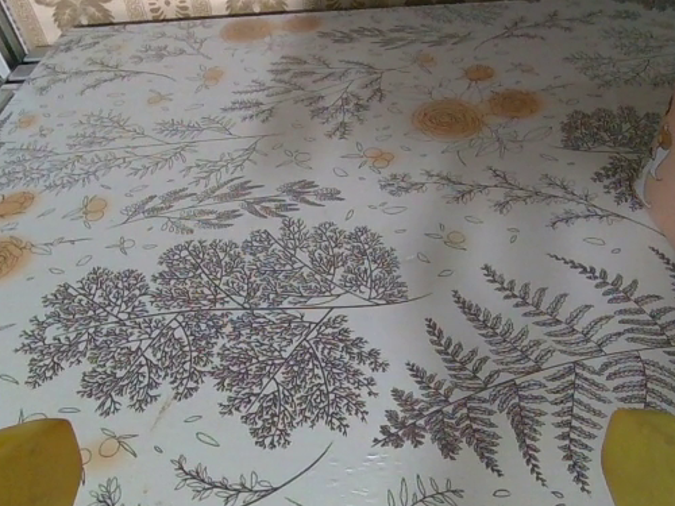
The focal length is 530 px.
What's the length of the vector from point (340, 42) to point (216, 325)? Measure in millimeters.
About 243 millimeters, straight-line.
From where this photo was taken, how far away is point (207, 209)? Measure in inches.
It's roughly 10.0 inches from the lens.
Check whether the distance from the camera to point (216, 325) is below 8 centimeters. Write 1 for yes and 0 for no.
0
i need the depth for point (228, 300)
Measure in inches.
Close to 8.5 inches.
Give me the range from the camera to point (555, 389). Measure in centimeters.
18.3 centimeters or so.
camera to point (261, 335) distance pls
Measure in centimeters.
That's 20.4 centimeters.
